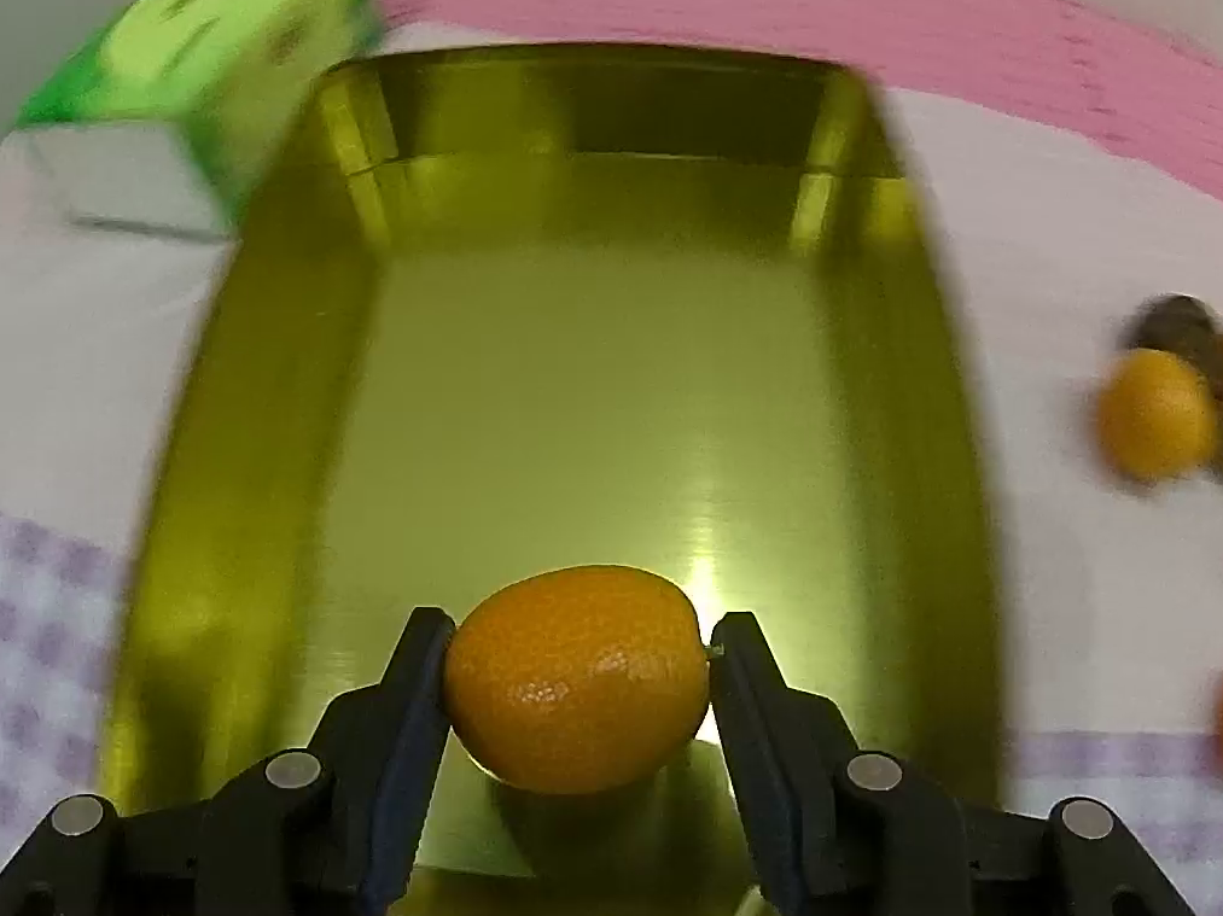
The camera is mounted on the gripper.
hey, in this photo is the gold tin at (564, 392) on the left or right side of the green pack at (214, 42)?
Right

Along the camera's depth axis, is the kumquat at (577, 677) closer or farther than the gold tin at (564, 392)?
Closer

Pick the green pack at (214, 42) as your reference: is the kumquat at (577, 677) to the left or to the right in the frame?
Right

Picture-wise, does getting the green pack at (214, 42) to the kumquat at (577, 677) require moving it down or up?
Down

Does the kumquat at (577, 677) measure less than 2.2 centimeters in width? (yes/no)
No

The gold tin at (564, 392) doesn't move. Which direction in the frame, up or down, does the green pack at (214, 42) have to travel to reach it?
Down

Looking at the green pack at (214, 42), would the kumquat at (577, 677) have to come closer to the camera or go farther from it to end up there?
Farther

